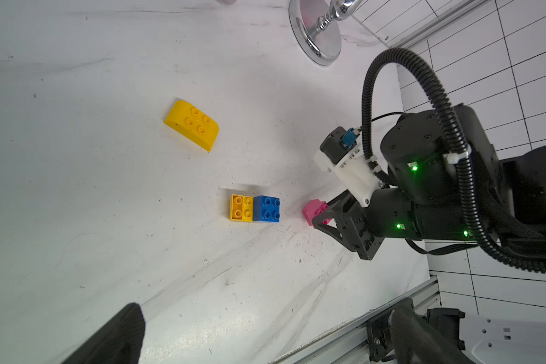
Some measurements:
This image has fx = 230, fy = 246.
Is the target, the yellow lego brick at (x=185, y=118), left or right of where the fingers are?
left
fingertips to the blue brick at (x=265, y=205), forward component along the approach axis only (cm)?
around 20.0 centimetres
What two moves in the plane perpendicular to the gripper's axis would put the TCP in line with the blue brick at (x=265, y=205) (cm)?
left by 0.4 centimetres and down by 7.4 centimetres
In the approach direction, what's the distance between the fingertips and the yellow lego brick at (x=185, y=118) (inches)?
around 8.6 inches
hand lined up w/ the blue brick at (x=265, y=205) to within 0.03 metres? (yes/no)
no
